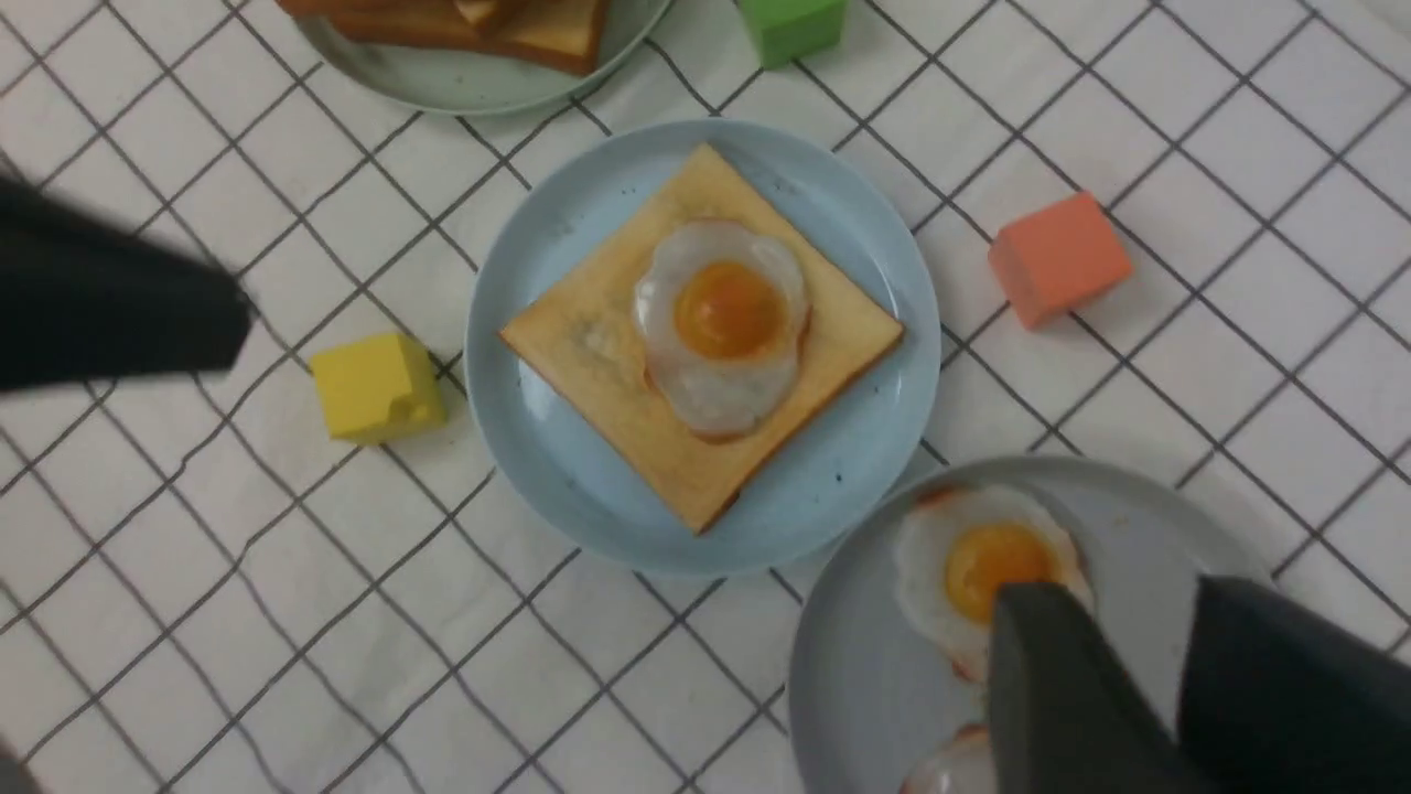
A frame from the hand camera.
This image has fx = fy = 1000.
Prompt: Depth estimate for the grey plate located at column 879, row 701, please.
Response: 38.3 centimetres.

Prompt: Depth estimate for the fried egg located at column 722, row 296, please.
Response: 38.2 centimetres.

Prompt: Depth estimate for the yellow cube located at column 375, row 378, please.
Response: 38.3 centimetres.

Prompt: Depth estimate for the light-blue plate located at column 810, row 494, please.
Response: 39.6 centimetres.

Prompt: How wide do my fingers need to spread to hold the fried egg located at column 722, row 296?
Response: 6.5 centimetres.

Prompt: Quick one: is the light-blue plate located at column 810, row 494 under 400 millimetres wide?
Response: Yep.

